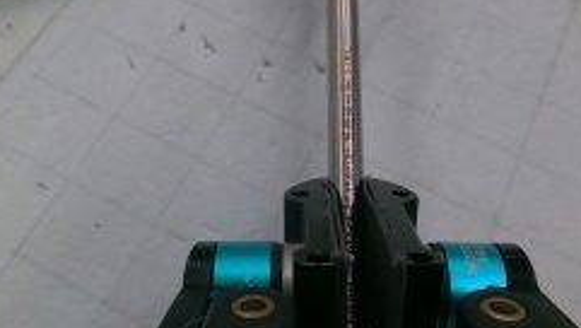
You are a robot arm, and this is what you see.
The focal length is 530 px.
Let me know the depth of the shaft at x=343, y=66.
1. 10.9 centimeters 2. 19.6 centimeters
1

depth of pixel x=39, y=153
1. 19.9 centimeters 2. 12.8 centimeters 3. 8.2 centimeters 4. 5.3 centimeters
2

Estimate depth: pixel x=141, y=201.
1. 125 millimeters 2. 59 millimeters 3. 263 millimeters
1

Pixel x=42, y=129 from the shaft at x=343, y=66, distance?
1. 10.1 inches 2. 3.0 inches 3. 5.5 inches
2

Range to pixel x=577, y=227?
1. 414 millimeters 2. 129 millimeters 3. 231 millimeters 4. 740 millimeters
2

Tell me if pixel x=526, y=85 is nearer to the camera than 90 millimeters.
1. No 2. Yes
1

